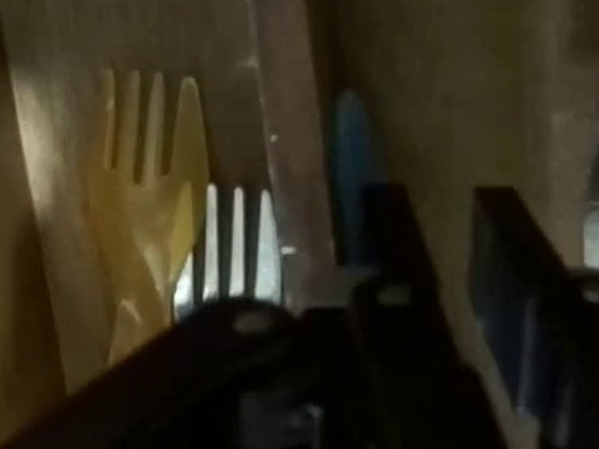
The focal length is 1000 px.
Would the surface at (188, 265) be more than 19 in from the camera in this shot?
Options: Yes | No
No

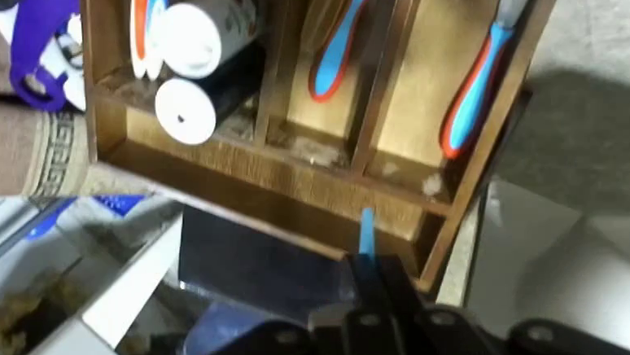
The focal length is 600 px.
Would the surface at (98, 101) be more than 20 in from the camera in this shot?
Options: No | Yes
No

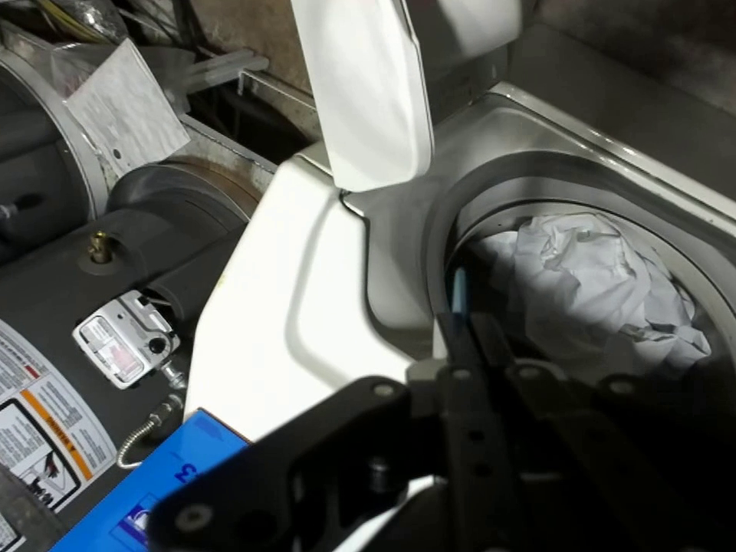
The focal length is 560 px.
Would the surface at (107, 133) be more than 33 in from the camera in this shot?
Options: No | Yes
Yes

